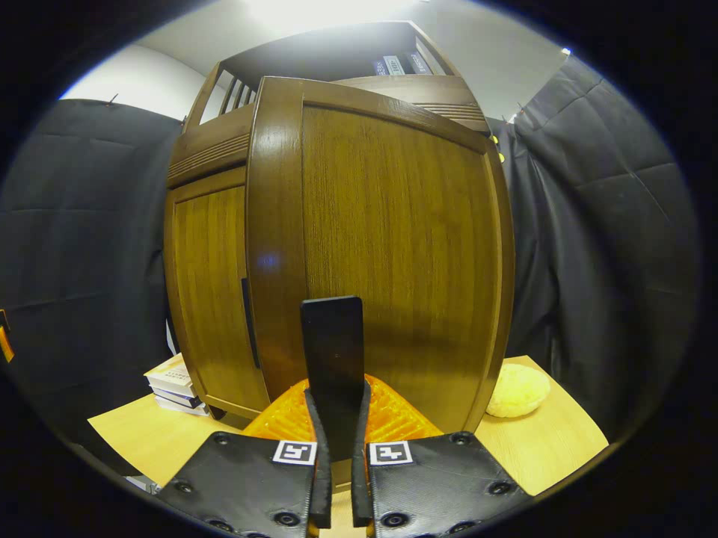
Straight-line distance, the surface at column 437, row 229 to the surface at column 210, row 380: 47.9 cm.
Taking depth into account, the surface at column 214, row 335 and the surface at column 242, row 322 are 7.6 cm apart.
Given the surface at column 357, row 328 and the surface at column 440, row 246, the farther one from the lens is the surface at column 440, row 246.
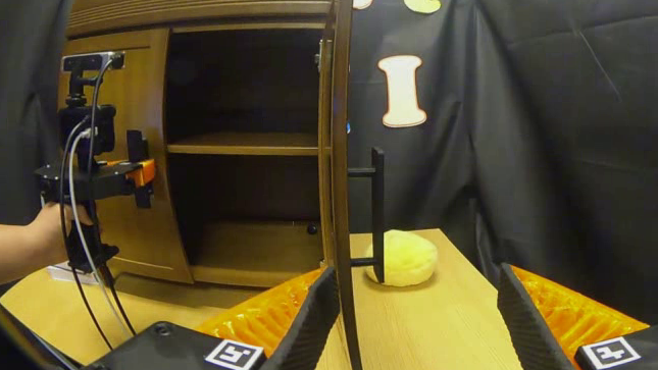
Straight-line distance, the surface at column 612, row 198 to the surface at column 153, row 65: 96.3 cm.
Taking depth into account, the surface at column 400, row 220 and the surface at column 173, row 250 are 100.2 cm apart.
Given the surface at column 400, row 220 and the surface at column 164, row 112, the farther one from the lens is the surface at column 400, row 220.
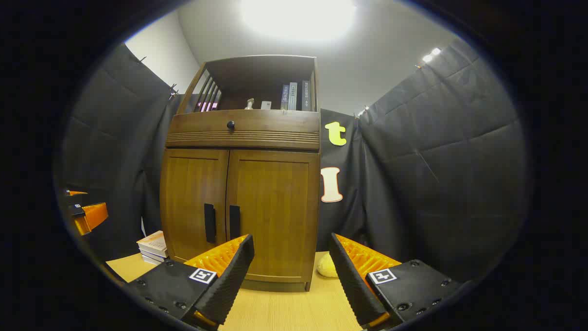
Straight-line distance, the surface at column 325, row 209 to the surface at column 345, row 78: 164.6 cm.
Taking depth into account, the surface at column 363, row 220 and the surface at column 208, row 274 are 122.7 cm apart.
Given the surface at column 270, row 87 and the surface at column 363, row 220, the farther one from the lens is the surface at column 363, row 220.
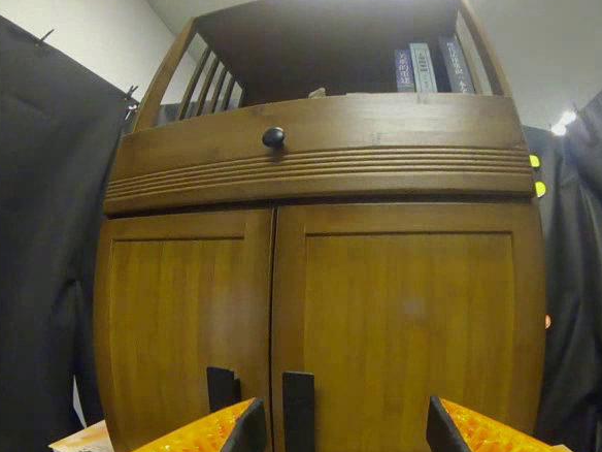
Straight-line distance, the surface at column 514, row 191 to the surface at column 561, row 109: 143.6 cm.
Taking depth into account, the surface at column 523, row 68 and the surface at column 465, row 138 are 142.2 cm apart.
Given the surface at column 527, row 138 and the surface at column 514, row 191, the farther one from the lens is the surface at column 527, row 138.
